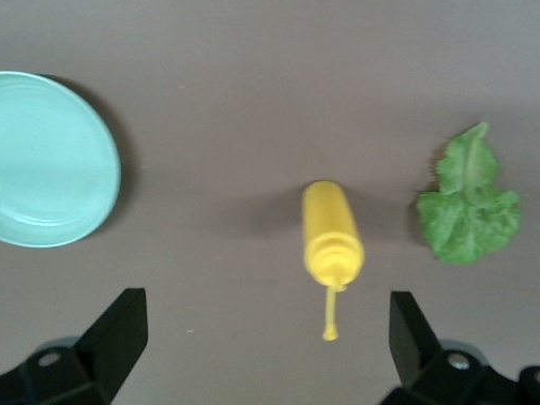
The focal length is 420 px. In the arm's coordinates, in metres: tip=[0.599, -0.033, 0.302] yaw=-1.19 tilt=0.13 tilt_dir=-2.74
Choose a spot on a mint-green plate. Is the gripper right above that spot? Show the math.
Mint-green plate: pixel (38, 168)
Going straight down, the gripper lands at: (286, 135)
Error right in the picture ≈ -0.279 m
Error up in the picture ≈ -0.035 m
Picture right, in the arm's axes = (cos(yaw), sin(yaw)) = (cos(-1.19), sin(-1.19)) = (0.372, -0.928)
Picture up, in the arm's axes = (-sin(yaw), cos(yaw)) = (0.928, 0.372)
Move = error right * picture right + error up * picture up = -0.279 * (0.372, -0.928) + (-0.035) * (0.928, 0.372) = (-0.136, 0.246) m
Target = tip + move = (0.599, -0.033) + (-0.136, 0.246) = (0.463, 0.213) m
Length of the move = sqrt((-0.136)^2 + 0.246^2) = 0.281 m
Lined up (within 0.02 m)? 0.281 >= 0.02, so no
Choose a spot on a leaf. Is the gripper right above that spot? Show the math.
Leaf: pixel (469, 218)
Going straight down, the gripper lands at: (286, 135)
Error right in the picture ≈ 0.210 m
Error up in the picture ≈ -0.097 m
Picture right, in the arm's axes = (cos(yaw), sin(yaw)) = (cos(-1.19), sin(-1.19)) = (0.372, -0.928)
Picture up, in the arm's axes = (-sin(yaw), cos(yaw)) = (0.928, 0.372)
Move = error right * picture right + error up * picture up = 0.210 * (0.372, -0.928) + (-0.097) * (0.928, 0.372) = (-0.012, -0.231) m
Target = tip + move = (0.599, -0.033) + (-0.012, -0.231) = (0.587, -0.264) m
Length of the move = sqrt((-0.012)^2 + (-0.231)^2) = 0.231 m
Lined up (within 0.02 m)? 0.231 >= 0.02, so no
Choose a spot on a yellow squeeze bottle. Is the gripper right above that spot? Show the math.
Yellow squeeze bottle: pixel (333, 249)
Going straight down, the gripper lands at: (286, 135)
Error right in the picture ≈ 0.040 m
Error up in the picture ≈ -0.061 m
Picture right, in the arm's axes = (cos(yaw), sin(yaw)) = (cos(-1.19), sin(-1.19)) = (0.372, -0.928)
Picture up, in the arm's axes = (-sin(yaw), cos(yaw)) = (0.928, 0.372)
Move = error right * picture right + error up * picture up = 0.040 * (0.372, -0.928) + (-0.061) * (0.928, 0.372) = (-0.042, -0.060) m
Target = tip + move = (0.599, -0.033) + (-0.042, -0.060) = (0.557, -0.093) m
Length of the move = sqrt((-0.042)^2 + (-0.060)^2) = 0.073 m
Lined up (within 0.02 m)? 0.073 >= 0.02, so no
